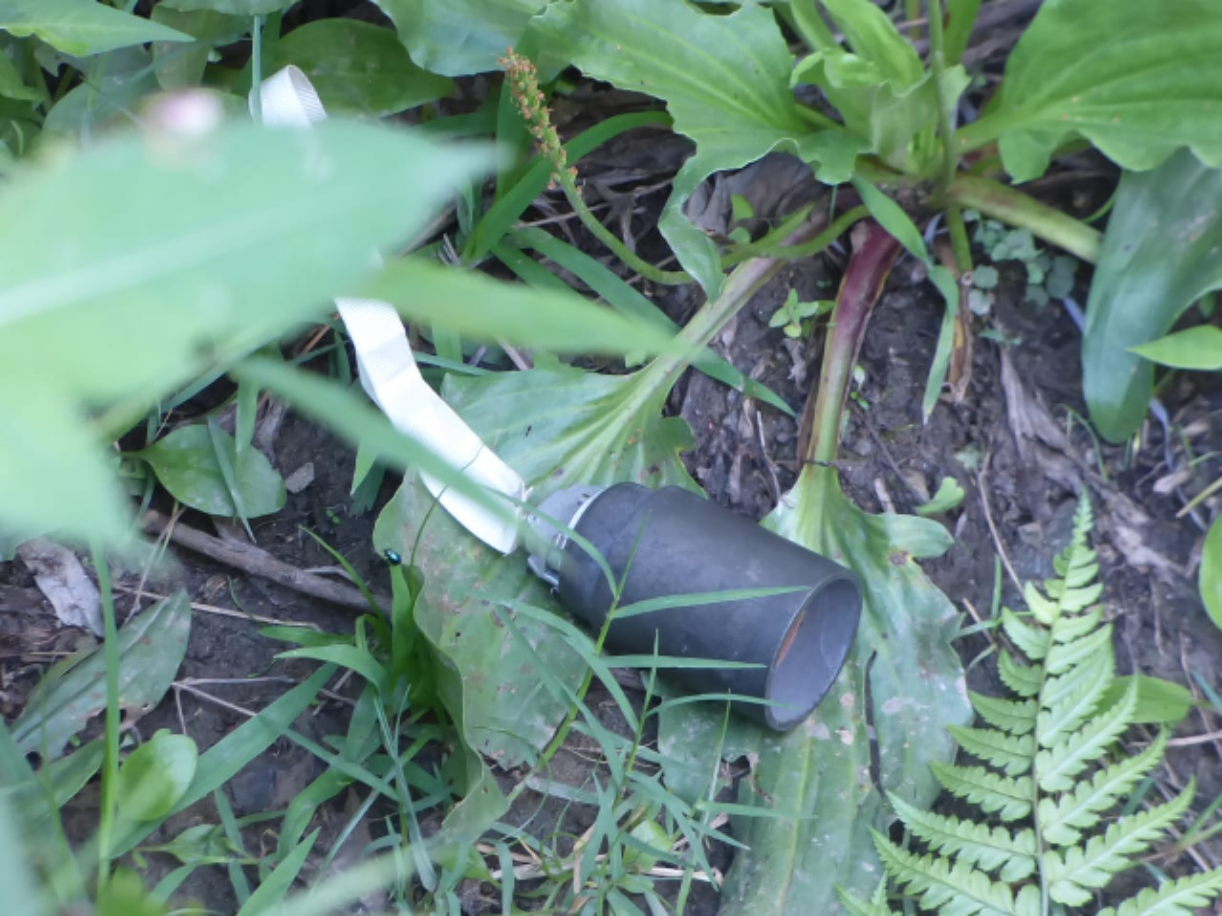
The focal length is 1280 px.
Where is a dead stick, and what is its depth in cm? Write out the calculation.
Pixel: (261, 565)
Endpoints: (144, 519), (389, 610)
Size in pixels = √((389 − 144)² + (610 − 519)²) = 261 px
Actual size ≈ 6.0 cm
Distance from the camera = focal length × actual size ÷ size in pixels = 1280 × 6.0 ÷ 261 = 29.4 cm
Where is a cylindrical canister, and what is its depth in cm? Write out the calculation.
Pixel: (706, 565)
Endpoints: (542, 511), (844, 660)
Size in pixels = √((844 − 542)² + (660 − 511)²) = 337 px
Actual size ≈ 7.6 cm
Distance from the camera = focal length × actual size ÷ size in pixels = 1280 × 7.6 ÷ 337 = 28.9 cm
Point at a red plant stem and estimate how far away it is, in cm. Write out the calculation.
Pixel: (848, 331)
Endpoints: (815, 461), (876, 224)
Size in pixels = √((876 − 815)² + (461 − 224)²) = 245 px
Actual size ≈ 6.6 cm
Distance from the camera = focal length × actual size ÷ size in pixels = 1280 × 6.6 ÷ 245 = 34.5 cm
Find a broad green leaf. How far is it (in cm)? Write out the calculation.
Pixel: (456, 563)
Endpoints: (456, 716), (582, 371)
Size in pixels = √((582 − 456)² + (716 − 371)²) = 367 px
Actual size ≈ 8.6 cm
Distance from the camera = focal length × actual size ÷ size in pixels = 1280 × 8.6 ÷ 367 = 30.0 cm
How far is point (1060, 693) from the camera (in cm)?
29.2
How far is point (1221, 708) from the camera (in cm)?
31.7
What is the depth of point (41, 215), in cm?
13.2
